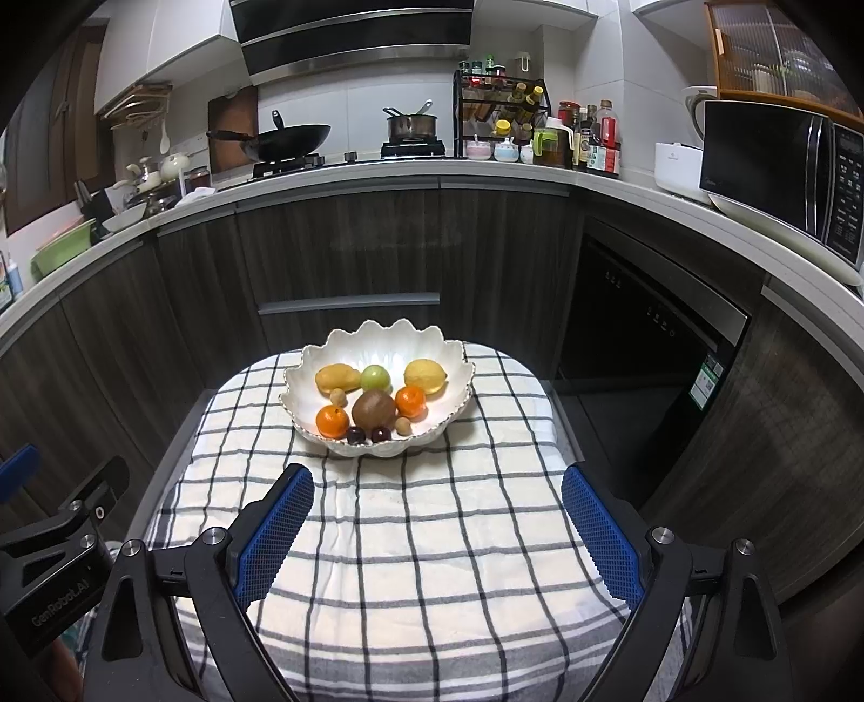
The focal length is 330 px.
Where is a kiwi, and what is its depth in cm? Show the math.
Pixel: (373, 410)
Opposite edges: (352, 416), (395, 405)
Size in pixels = sqrt((395 - 352)^2 + (416 - 405)^2) = 44 px
Actual size ≈ 6.2 cm
Distance = focal length * actual size / size in pixels = 330 * 6.2 / 44 = 46.5 cm
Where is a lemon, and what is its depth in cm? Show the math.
Pixel: (424, 373)
Opposite edges: (407, 367), (444, 384)
Size in pixels = sqrt((444 - 407)^2 + (384 - 367)^2) = 41 px
Actual size ≈ 6.2 cm
Distance = focal length * actual size / size in pixels = 330 * 6.2 / 41 = 49.9 cm
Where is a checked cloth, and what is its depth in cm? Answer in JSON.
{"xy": [436, 571], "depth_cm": 30.7}
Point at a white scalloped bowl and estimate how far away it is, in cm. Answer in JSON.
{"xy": [391, 347], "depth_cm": 59.0}
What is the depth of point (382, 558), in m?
0.320
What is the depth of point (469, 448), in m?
0.450
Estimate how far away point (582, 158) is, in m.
0.849
